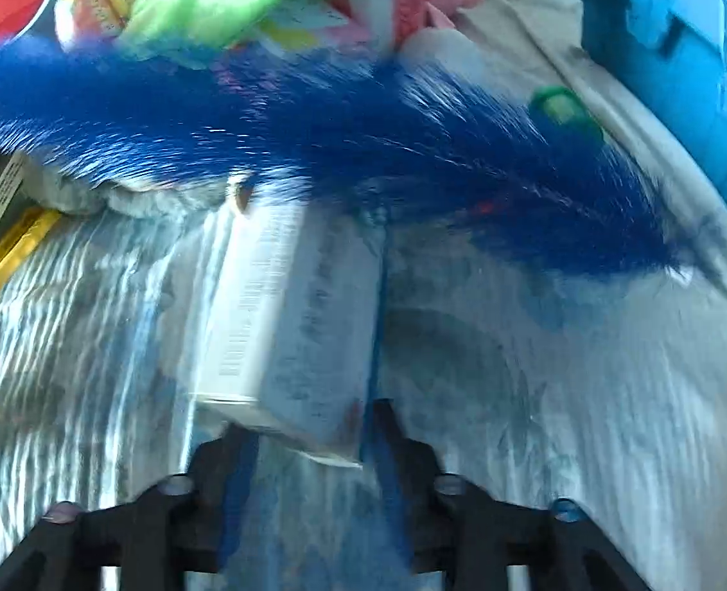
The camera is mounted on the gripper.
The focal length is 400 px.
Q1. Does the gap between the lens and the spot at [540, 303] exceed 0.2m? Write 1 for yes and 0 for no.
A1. 0

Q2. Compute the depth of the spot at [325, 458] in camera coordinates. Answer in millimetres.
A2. 122mm.

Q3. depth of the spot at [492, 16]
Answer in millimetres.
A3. 386mm.

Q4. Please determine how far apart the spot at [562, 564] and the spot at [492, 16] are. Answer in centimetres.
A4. 53.1cm.

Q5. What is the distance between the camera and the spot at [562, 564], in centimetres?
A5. 5.5cm.

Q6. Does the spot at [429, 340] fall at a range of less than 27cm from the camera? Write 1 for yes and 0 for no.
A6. 1

